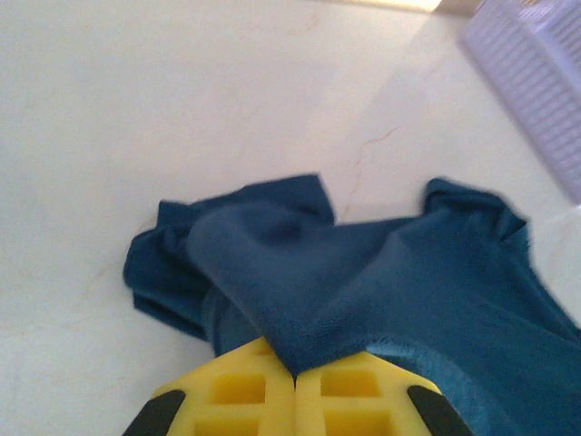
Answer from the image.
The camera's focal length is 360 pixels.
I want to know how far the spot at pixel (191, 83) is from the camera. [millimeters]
The spot at pixel (191, 83) sits about 355 millimeters away.

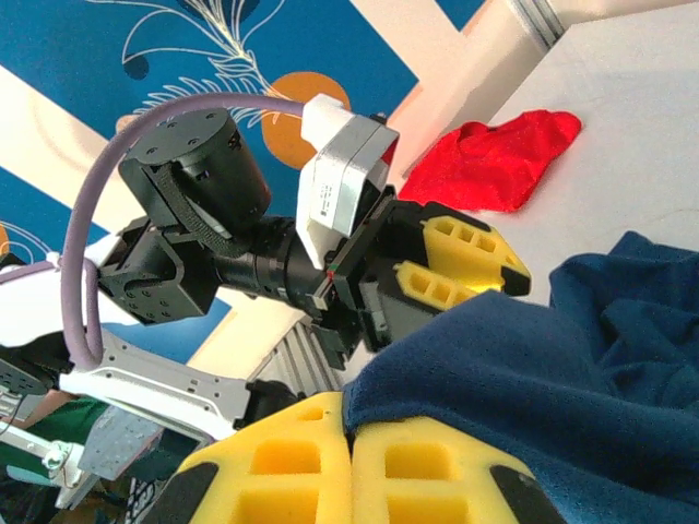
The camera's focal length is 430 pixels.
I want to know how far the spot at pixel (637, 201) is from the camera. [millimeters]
The spot at pixel (637, 201) sits about 451 millimeters away.

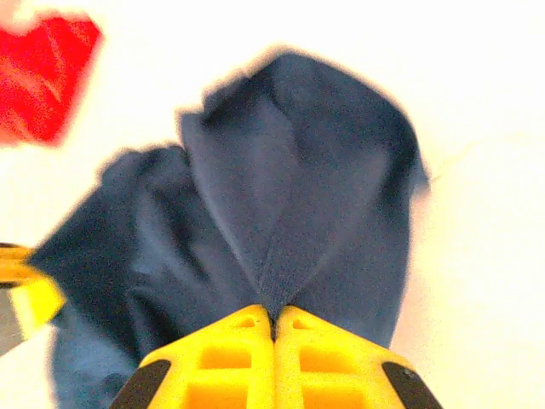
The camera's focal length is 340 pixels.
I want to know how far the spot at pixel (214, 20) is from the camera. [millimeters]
The spot at pixel (214, 20) sits about 335 millimeters away.

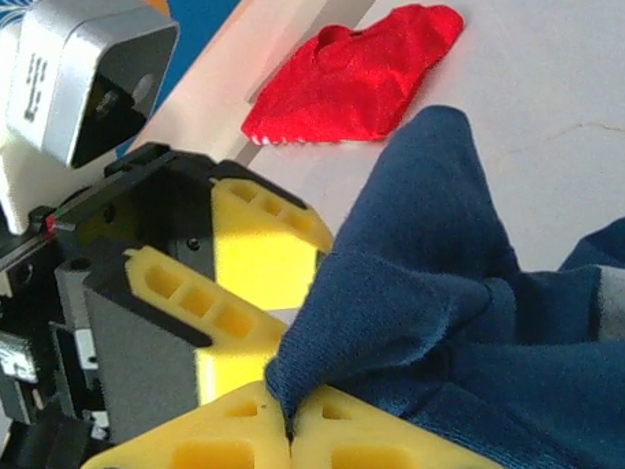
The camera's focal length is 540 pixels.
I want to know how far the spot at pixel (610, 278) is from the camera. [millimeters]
The spot at pixel (610, 278) sits about 229 millimeters away.

